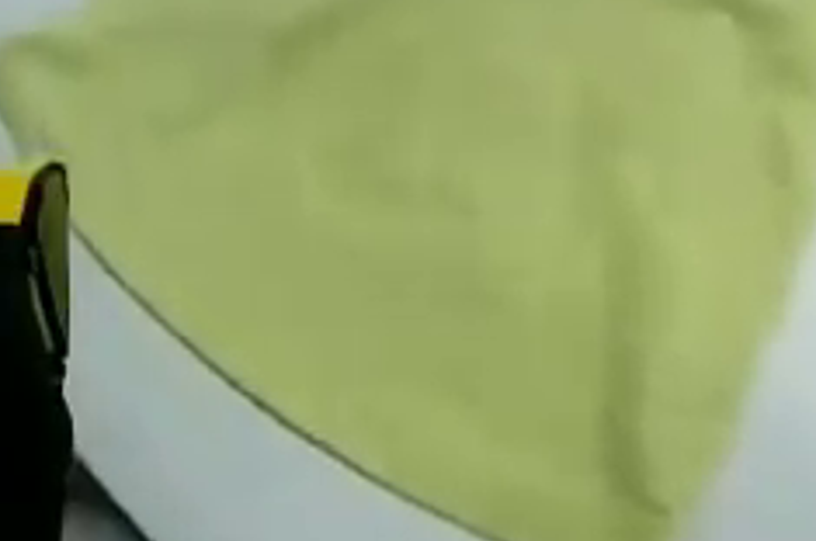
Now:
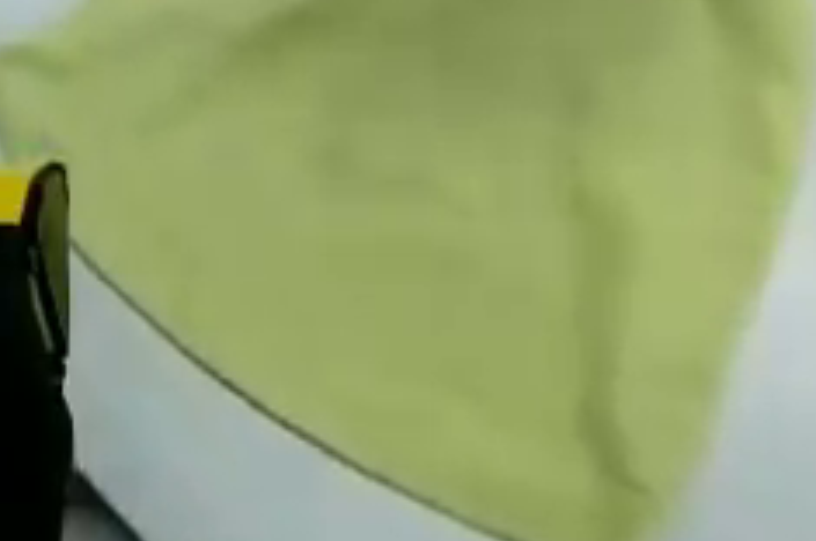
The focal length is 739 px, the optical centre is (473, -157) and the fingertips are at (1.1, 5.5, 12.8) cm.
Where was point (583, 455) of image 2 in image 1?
[599, 473]
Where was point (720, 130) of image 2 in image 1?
[744, 147]
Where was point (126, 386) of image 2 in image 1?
[136, 388]
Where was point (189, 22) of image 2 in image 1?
[206, 18]
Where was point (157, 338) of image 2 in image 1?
[171, 340]
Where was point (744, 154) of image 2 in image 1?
[767, 171]
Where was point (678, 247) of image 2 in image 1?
[699, 266]
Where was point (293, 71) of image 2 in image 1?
[309, 72]
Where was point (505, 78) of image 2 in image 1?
[526, 86]
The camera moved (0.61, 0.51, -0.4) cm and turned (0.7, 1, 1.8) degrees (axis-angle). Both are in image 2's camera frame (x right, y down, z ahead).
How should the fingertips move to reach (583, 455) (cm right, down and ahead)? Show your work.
In image 1: (599, 473)
Lens distortion: too large to triangulate
Depth by eye ~ 12.9 cm
Right of the camera ~ 2.6 cm
Down from the camera ~ 14.6 cm
Offset = (right, down, depth) - fingertips = (2.6, 14.6, 12.9) - (1.1, 5.5, 12.8) = (1.5, 9.1, 0.1) cm
Between the fingers? no
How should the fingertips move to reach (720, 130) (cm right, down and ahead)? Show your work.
In image 1: (744, 147)
Lens distortion: too large to triangulate
Depth by eye ~ 19.9 cm
Right of the camera ~ 7.3 cm
Down from the camera ~ 8.5 cm
Offset = (right, down, depth) - fingertips = (7.3, 8.5, 19.9) - (1.1, 5.5, 12.8) = (6.2, 3.0, 7.1) cm
Between the fingers? no
